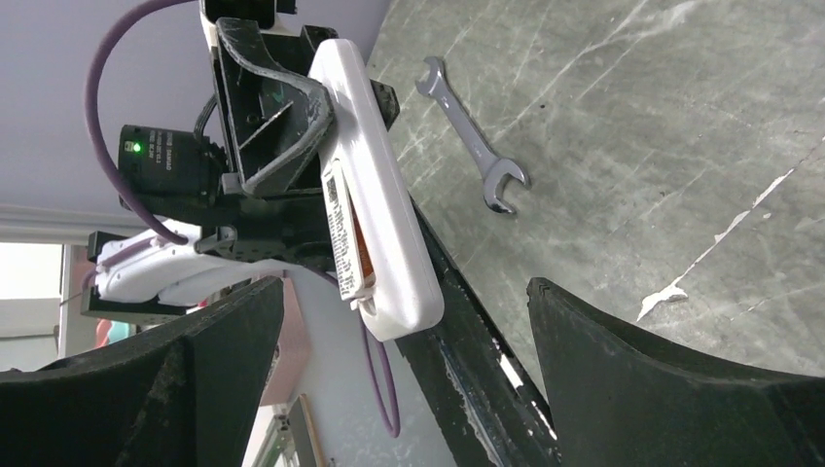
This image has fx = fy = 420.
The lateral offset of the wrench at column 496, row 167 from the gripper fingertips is 7.3 centimeters right.
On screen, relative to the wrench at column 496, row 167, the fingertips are lower.
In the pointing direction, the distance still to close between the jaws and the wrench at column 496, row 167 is 20.3 centimeters.
